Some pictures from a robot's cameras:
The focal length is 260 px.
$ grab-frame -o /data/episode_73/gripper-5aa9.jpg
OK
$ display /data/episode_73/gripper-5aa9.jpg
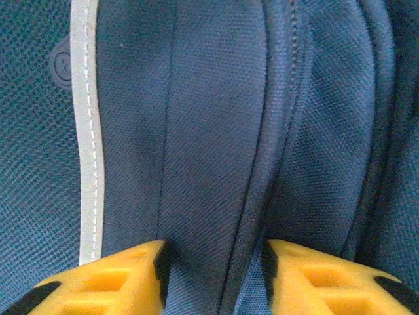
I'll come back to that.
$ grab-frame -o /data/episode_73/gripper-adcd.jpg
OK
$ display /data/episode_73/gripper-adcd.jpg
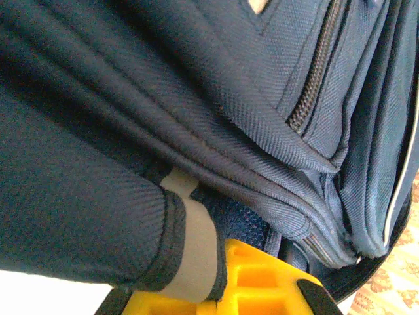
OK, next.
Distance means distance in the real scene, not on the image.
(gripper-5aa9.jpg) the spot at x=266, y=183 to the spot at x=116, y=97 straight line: 6.4 centimeters
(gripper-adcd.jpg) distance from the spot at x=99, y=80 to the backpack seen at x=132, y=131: 1.6 centimeters
